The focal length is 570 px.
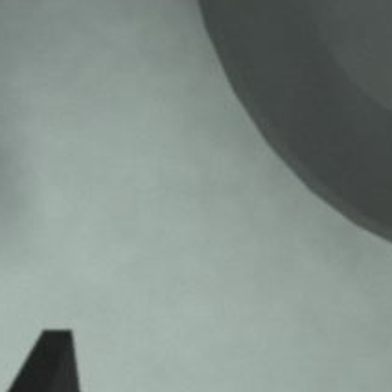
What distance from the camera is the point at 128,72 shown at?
141 millimetres

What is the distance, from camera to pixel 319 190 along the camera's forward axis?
0.13m

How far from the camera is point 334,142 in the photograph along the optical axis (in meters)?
0.14

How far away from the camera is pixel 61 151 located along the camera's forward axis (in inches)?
5.42

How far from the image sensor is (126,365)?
0.14 metres

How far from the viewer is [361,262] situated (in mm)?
160

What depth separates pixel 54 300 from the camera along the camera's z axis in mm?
139

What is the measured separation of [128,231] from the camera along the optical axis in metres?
0.14

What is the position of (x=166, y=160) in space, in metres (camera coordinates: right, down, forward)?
(-0.007, -0.009, 0.144)

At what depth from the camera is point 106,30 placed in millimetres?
139
